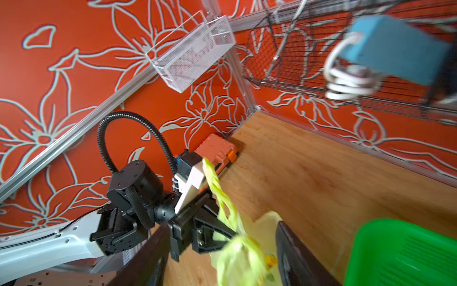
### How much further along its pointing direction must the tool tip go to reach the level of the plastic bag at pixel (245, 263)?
1.7 centimeters

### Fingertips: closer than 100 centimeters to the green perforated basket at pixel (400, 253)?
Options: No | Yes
Yes

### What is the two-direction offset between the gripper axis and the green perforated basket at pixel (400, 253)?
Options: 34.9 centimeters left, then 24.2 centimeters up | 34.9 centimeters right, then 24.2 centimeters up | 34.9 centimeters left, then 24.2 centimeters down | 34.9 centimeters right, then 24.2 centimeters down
34.9 centimeters right, then 24.2 centimeters down

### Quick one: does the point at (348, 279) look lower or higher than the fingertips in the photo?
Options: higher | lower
lower

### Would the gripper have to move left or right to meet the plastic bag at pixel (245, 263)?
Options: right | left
right

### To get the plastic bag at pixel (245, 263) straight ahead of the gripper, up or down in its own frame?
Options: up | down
down

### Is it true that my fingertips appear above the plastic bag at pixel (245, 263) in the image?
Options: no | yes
yes

